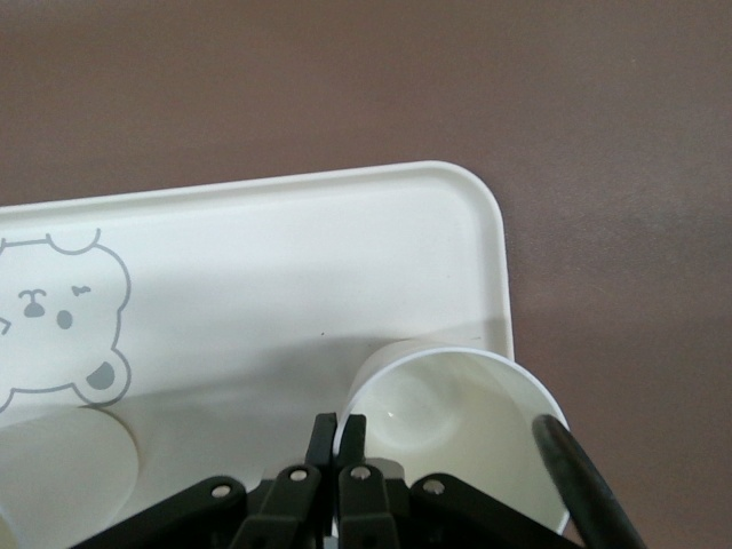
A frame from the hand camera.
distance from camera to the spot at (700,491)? 21.8 cm
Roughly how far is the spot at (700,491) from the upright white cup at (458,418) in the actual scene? 13.3 cm
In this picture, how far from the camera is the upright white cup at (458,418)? 19.8 cm
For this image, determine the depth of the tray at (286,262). 21.6 cm
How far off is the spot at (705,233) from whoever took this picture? 21.4 cm
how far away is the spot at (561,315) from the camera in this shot 21.8 cm
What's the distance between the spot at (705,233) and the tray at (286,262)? 20.4 cm
